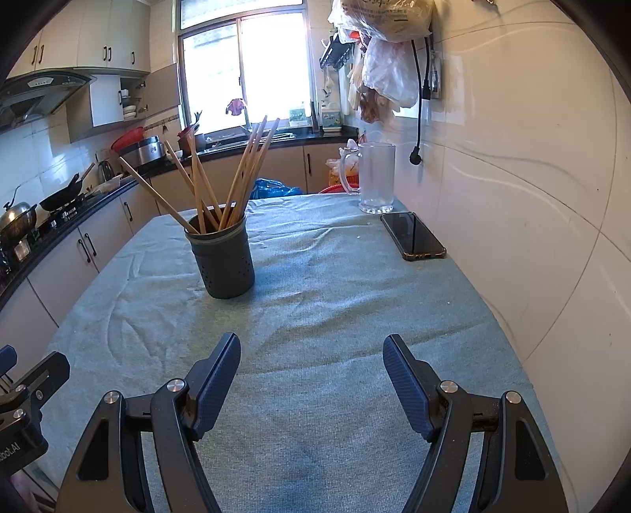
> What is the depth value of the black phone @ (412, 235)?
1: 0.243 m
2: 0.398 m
2
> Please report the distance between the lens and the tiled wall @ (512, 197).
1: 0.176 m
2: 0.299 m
2
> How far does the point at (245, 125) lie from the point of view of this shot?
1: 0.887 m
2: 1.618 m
2
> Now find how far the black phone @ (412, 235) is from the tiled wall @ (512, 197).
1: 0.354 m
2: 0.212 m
2
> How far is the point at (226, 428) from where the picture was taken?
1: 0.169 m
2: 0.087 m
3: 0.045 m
1
